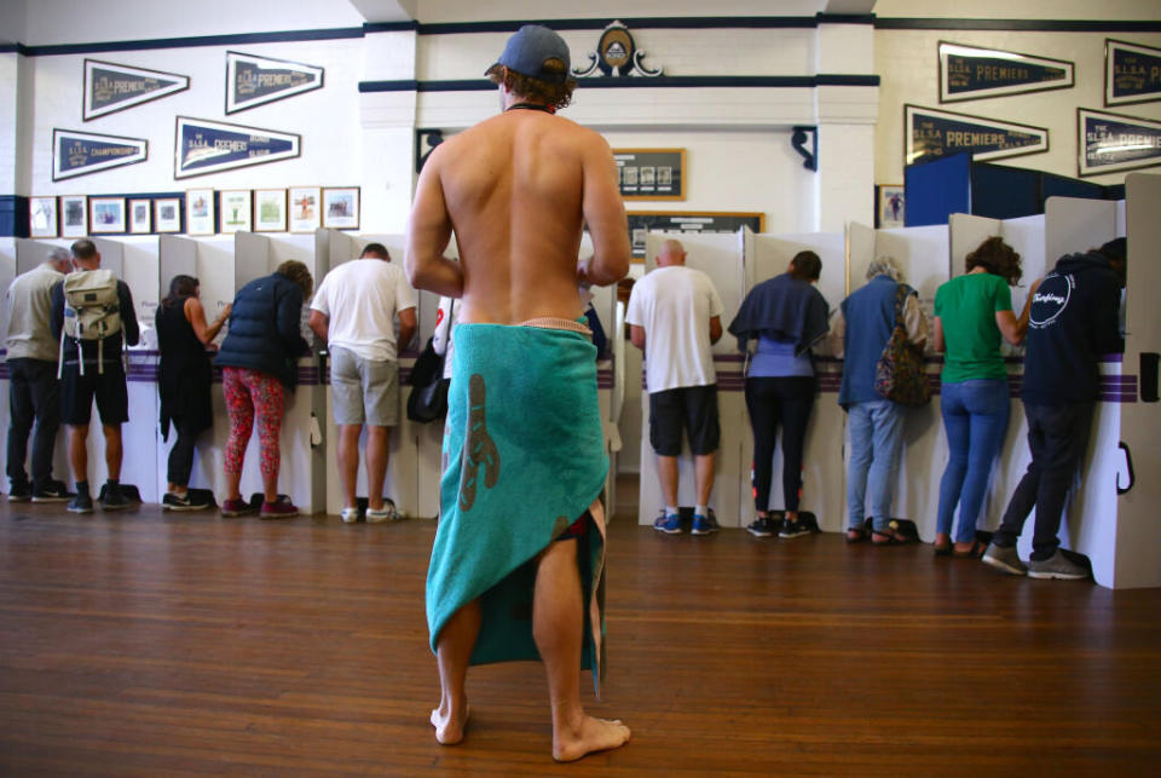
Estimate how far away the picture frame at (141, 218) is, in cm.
808.6
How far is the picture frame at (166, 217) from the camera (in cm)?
806.2
